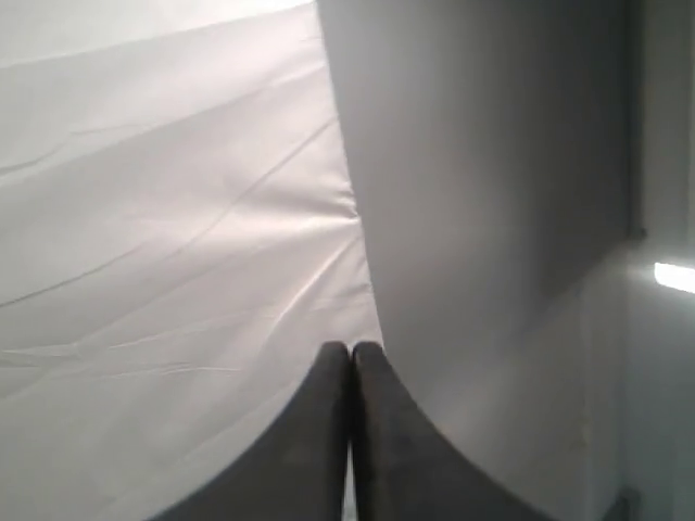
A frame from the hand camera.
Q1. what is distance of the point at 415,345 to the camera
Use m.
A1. 1.37

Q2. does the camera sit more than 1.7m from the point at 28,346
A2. Nope.

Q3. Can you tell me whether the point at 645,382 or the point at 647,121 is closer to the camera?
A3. point at 647,121

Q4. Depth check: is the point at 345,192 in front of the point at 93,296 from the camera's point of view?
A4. Nope.

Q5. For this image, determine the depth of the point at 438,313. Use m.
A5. 1.40

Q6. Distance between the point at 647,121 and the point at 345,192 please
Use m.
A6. 1.35

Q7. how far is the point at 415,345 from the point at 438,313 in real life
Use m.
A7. 0.11

